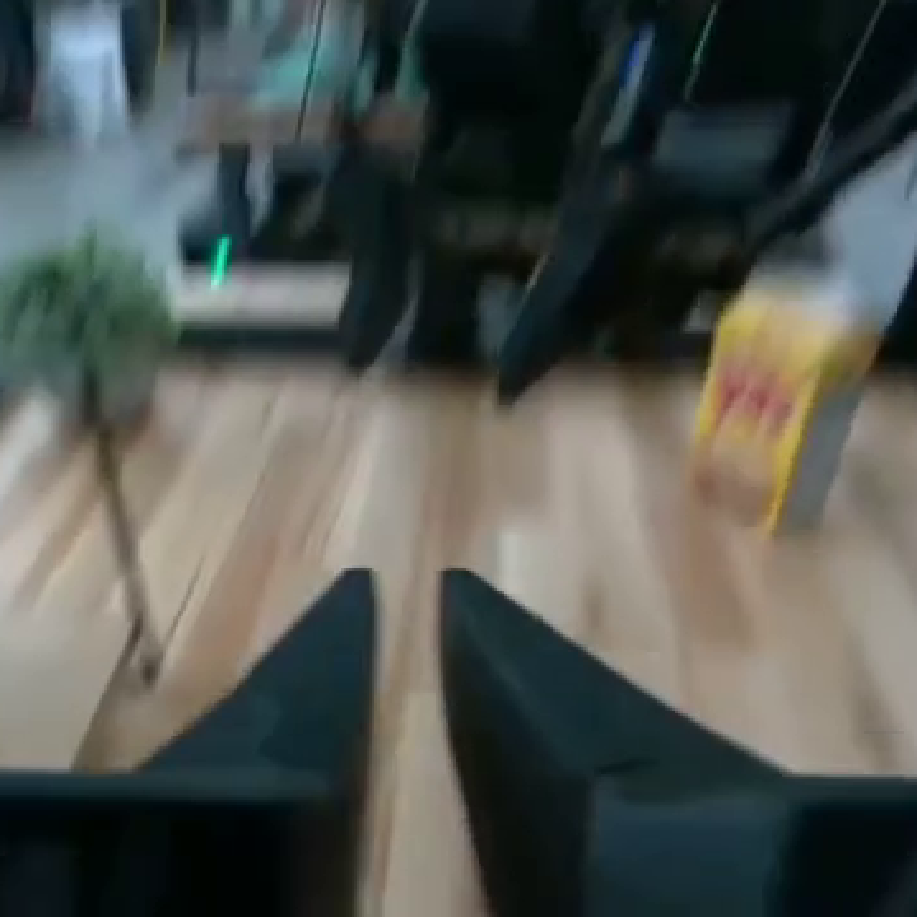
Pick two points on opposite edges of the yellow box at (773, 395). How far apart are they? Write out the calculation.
Physical span: about 8.3 cm
Opposite edges: (709, 374), (851, 422)
Span in pixels = sqrt((851 - 709)^2 + (422 - 374)^2) = 150 px
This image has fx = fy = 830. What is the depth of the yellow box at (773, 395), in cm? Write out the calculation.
Depth = focal length * physical span / span in pixels = 830 * 8.3 / 150 = 45.9 cm
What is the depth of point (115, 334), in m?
0.593
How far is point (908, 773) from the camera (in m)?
0.361
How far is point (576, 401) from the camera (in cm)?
65.1
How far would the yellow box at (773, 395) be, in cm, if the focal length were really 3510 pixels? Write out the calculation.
Depth = focal length * physical span / span in pixels = 3510 * 8.3 / 150 = 194.2 cm
